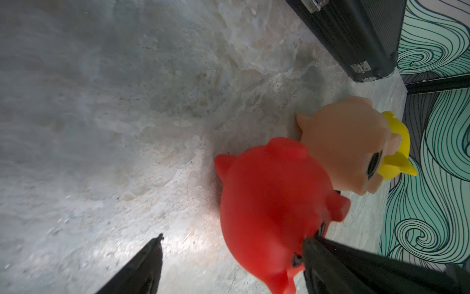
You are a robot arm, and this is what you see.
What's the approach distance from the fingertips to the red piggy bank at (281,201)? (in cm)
3.0 cm
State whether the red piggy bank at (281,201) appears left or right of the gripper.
right
